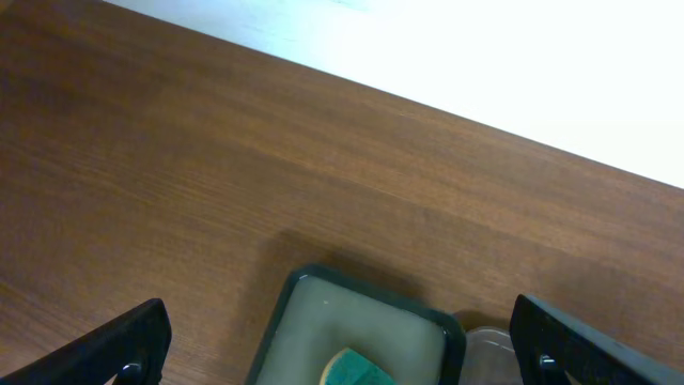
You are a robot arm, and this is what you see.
how much sideways and how much vertical for the gripper to target the green sponge
Use m. Roughly is fine. Return JSON. Use signs: + is left and up. Answer: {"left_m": -0.01, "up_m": -0.22}
how far is the green sponge in front of gripper along the direction its pointing
Use m. Roughly is fine. Return JSON. Answer: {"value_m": 0.15}
